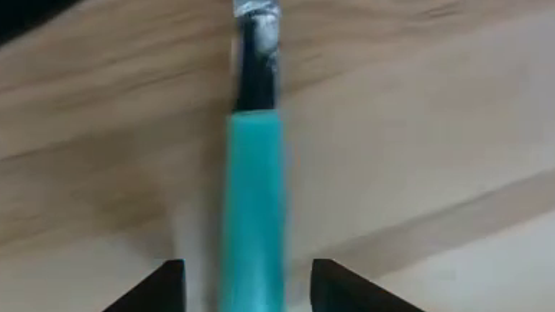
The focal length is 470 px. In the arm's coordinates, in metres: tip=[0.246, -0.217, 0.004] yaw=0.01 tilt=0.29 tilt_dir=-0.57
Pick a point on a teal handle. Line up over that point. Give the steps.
Teal handle: pixel (250, 225)
Going straight down, the gripper lands at: (245, 263)
Offset right in the image ≈ 0.001 m
Offset up in the image ≈ 0.010 m
Image right, in the arm's axes = (cos(yaw), sin(yaw)) = (cos(0.01), sin(0.01)) = (1.000, 0.010)
Image up, in the arm's axes = (-sin(yaw), cos(yaw)) = (-0.010, 1.000)
Move = offset right * image right + offset up * image up = 0.001 * (1.000, 0.010) + 0.010 * (-0.010, 1.000) = (0.001, 0.010) m
Goal = tip + move = (0.246, -0.217) + (0.001, 0.010) = (0.247, -0.207) m
Length of the move = sqrt(0.001^2 + 0.010^2) = 0.010 m
Lined up to begin with (within 0.02 m)? 0.010 < 0.02, so yes
